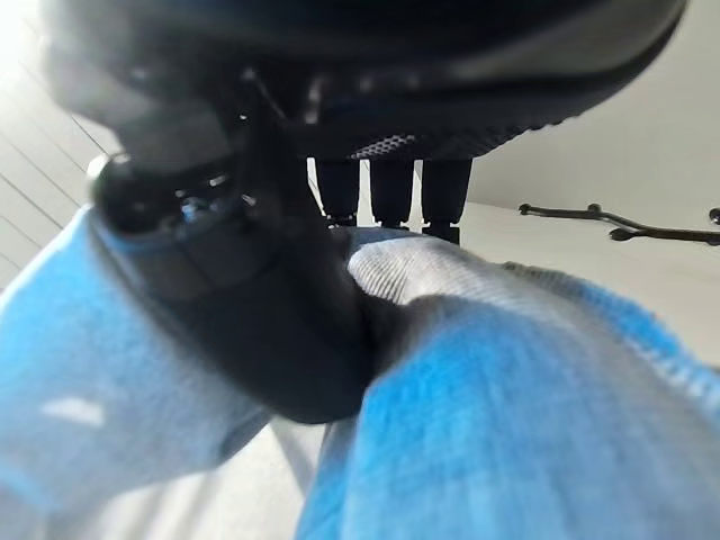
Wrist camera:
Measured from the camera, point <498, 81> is 0.055 m away.
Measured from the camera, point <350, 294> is 0.069 m away.
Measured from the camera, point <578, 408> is 0.051 m away.
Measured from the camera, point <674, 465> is 0.045 m away.
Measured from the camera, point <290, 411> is 0.073 m away.
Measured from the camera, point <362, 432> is 0.059 m away.
